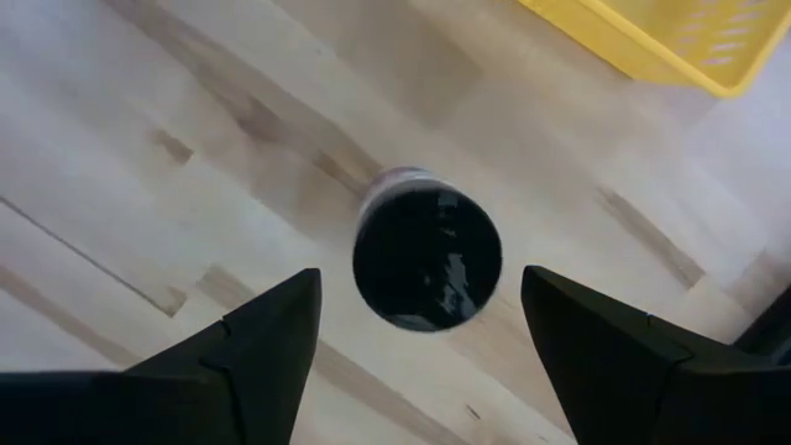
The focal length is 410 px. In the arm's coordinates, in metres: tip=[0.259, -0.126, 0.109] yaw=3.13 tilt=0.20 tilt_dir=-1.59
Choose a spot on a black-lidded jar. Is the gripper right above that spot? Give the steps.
Black-lidded jar: pixel (427, 246)
Going straight down, the gripper lands at: (429, 281)
Gap right in the picture ≈ 0.000 m
Gap up in the picture ≈ 0.010 m
Picture right, in the arm's axes = (cos(yaw), sin(yaw)) = (cos(3.13), sin(3.13)) = (-1.000, 0.012)
Picture up, in the arm's axes = (-sin(yaw), cos(yaw)) = (-0.012, -1.000)
Move = gap right * picture right + gap up * picture up = 0.000 * (-1.000, 0.012) + 0.010 * (-0.012, -1.000) = (0.000, -0.010) m
New position = tip + move = (0.259, -0.126) + (0.000, -0.010) = (0.259, -0.136) m
Length of the move = sqrt(0.000^2 + (-0.010)^2) = 0.010 m
Lined up (within 0.02 m)? 0.010 < 0.02, so yes
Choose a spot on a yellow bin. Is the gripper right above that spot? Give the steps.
Yellow bin: pixel (680, 42)
Going straight down, the gripper lands at: (429, 281)
Gap right in the picture ≈ 0.137 m
Gap up in the picture ≈ 0.094 m
Picture right, in the arm's axes = (cos(yaw), sin(yaw)) = (cos(3.13), sin(3.13)) = (-1.000, 0.012)
Picture up, in the arm's axes = (-sin(yaw), cos(yaw)) = (-0.012, -1.000)
Move = gap right * picture right + gap up * picture up = 0.137 * (-1.000, 0.012) + 0.094 * (-0.012, -1.000) = (-0.138, -0.092) m
New position = tip + move = (0.259, -0.126) + (-0.138, -0.092) = (0.121, -0.218) m
Length of the move = sqrt((-0.138)^2 + (-0.092)^2) = 0.166 m
Lined up (within 0.02 m)? 0.166 >= 0.02, so no
